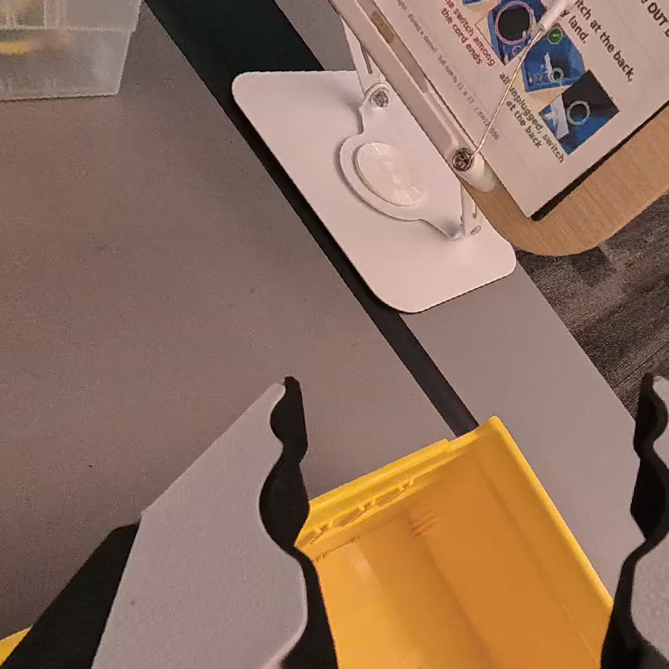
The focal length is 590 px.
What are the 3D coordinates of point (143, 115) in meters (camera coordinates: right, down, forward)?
(-0.113, -0.135, 0.453)

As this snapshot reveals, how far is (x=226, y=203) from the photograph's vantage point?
0.437 m

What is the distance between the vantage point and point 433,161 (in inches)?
21.30

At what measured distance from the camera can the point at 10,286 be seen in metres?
0.353

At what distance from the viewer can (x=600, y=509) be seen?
15.80 inches

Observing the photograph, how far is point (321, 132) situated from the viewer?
19.97 inches

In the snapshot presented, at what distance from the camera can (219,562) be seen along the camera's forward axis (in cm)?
8.5

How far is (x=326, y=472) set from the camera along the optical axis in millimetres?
348

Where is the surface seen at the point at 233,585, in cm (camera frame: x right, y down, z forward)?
(-1.3, 3.5, 8.0)

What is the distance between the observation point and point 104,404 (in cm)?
33.2

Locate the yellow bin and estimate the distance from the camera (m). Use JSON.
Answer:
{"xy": [459, 595], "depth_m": 0.323}
